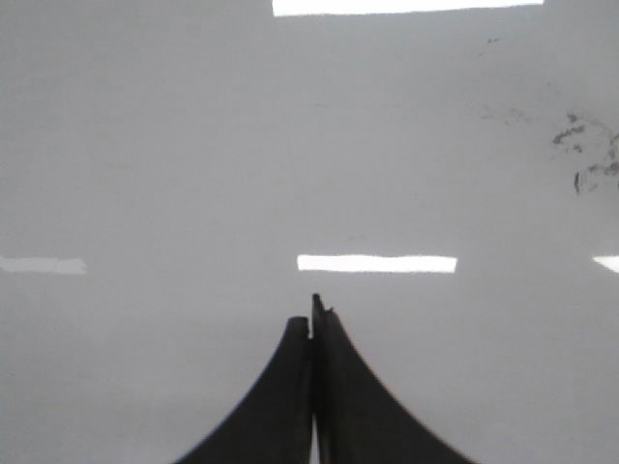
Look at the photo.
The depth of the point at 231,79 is 36.5 centimetres.
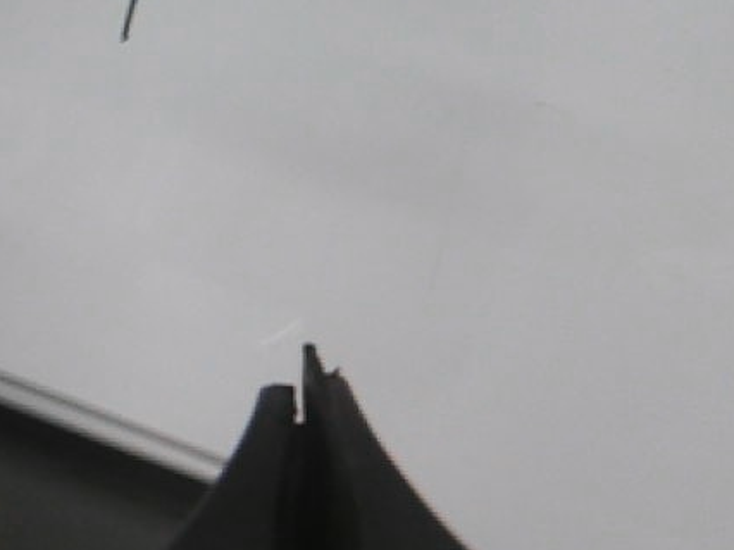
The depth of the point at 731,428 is 44.2 centimetres.
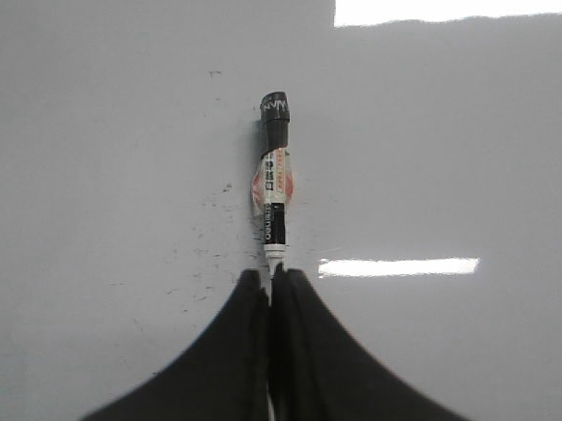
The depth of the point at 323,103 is 35.6 centimetres.
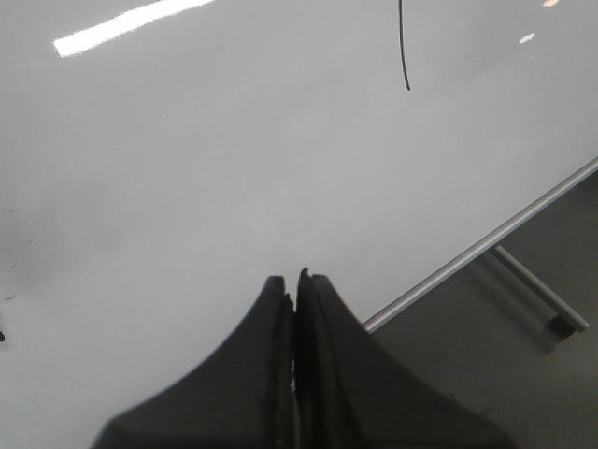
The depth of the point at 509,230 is 55.4 centimetres.
